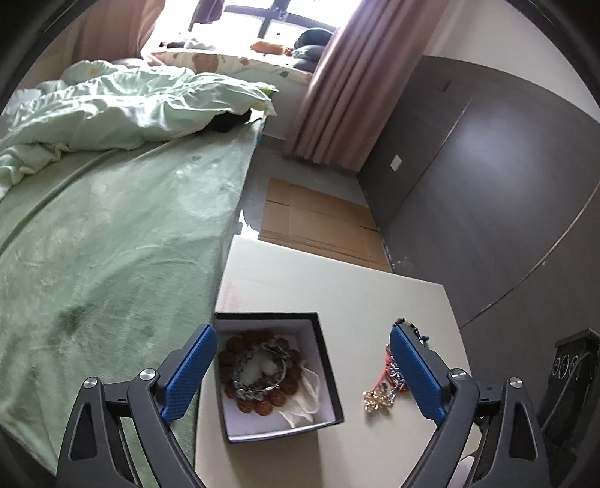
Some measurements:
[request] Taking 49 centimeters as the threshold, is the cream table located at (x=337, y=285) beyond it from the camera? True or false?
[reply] False
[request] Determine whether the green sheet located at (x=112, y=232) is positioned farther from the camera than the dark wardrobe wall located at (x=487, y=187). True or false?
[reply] False
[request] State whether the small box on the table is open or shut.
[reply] The small box is open.
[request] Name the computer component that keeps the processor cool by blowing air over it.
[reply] A cooling fan
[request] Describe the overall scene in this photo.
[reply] A gripper with blue pads reaches over a pale table in a bedroom, where a small box and some colourful jewelry are sitting. A bed with green bedding is on the left, and a dark panelled surface is on the right. Pinkish-brown curtains hang by a bright window at the back.
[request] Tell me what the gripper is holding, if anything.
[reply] The gripper doesn't appear to be holding anything, as its jaws are spread apart.
